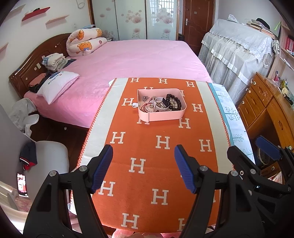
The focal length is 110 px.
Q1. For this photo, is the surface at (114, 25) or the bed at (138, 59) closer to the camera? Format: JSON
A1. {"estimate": "bed at (138, 59)"}

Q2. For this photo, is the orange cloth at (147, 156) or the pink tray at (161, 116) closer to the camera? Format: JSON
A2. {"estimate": "orange cloth"}

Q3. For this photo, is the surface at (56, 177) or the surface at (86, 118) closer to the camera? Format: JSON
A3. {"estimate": "surface at (56, 177)"}

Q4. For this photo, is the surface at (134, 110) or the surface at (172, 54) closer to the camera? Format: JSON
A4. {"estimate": "surface at (134, 110)"}

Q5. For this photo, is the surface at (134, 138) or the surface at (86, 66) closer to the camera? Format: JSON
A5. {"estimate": "surface at (134, 138)"}

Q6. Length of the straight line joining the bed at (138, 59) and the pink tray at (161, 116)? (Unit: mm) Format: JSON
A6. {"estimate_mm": 950}

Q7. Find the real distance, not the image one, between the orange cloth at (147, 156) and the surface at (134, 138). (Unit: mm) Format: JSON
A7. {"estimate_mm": 73}

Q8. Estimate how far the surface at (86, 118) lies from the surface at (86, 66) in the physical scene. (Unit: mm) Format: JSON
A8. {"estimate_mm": 699}

